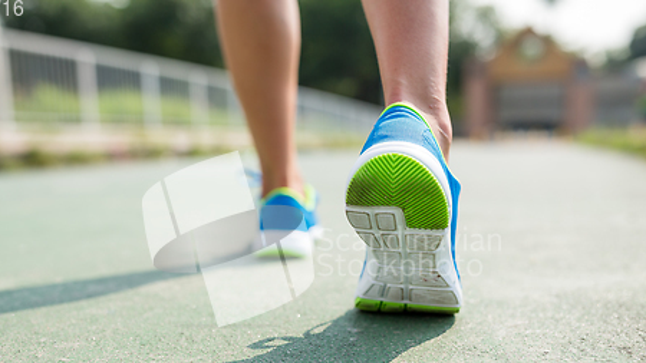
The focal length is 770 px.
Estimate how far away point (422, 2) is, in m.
0.745
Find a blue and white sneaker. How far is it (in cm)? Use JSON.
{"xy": [405, 217], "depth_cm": 68.6}
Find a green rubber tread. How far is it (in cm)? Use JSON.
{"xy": [401, 190], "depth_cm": 66.8}
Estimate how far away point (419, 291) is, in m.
0.754
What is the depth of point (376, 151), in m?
0.667
